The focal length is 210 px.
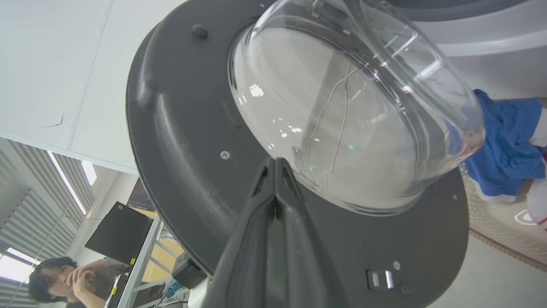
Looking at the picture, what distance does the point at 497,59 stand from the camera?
336 millimetres

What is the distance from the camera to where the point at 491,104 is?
14.50 inches

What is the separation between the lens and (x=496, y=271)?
0.411 meters

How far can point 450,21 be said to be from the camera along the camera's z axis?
0.323 metres

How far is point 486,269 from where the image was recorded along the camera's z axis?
427mm

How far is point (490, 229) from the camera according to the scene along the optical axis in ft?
1.370

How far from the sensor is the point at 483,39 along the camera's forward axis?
1.068 feet

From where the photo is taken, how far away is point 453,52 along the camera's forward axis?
14.65 inches
